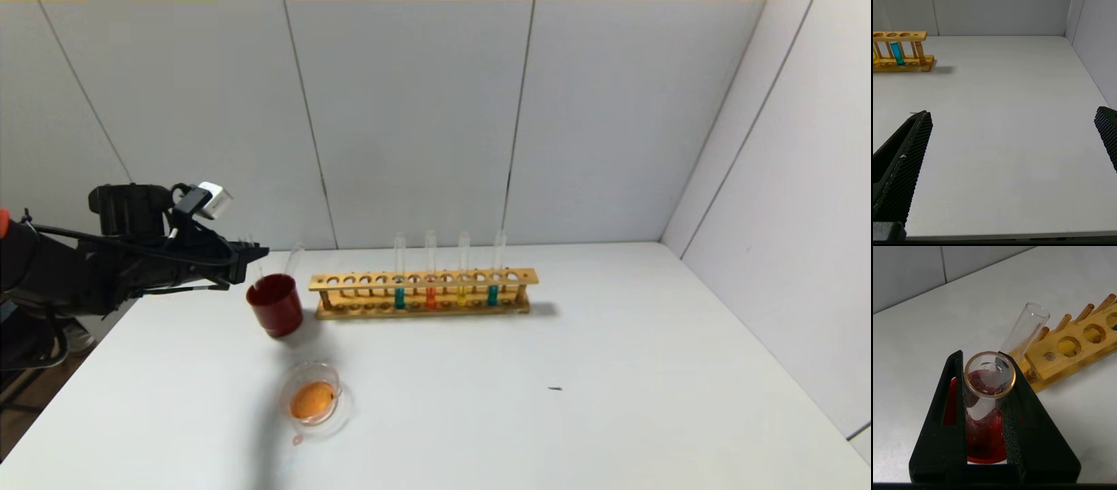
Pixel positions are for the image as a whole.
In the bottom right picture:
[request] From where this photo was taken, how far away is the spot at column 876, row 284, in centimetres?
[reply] 27.1
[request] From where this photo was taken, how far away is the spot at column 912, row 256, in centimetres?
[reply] 26.6
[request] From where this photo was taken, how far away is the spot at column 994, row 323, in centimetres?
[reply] 32.1
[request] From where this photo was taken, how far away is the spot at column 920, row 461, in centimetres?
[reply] 6.6
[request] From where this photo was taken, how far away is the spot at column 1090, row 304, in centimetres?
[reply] 25.4
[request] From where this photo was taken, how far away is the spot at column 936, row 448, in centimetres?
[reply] 7.0
